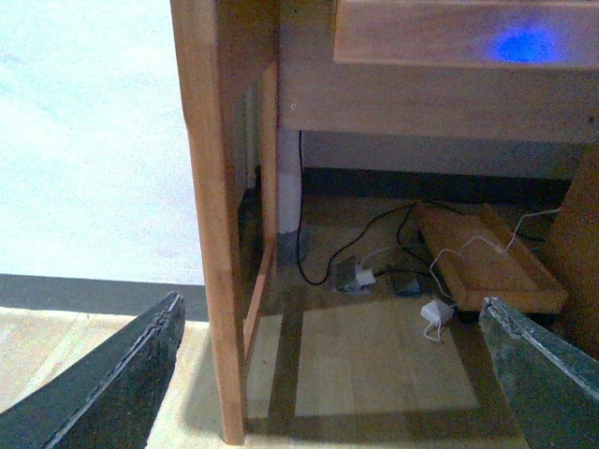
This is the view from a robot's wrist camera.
How far away from the viewer does the surface at (579, 434) sit? No need to be exact. 7 centimetres
Looking at this photo, what's the depth of the surface at (227, 243)? No need to be exact. 42 centimetres
What is the direct line distance between the surface at (61, 173) and the surface at (227, 243)? No need to be exact. 47 centimetres
Where along the depth axis is the surface at (365, 409), counting from the camera? No need to be exact. 71 centimetres
How far is the surface at (202, 366) from where the picture was taken? No need to be exact. 83 centimetres
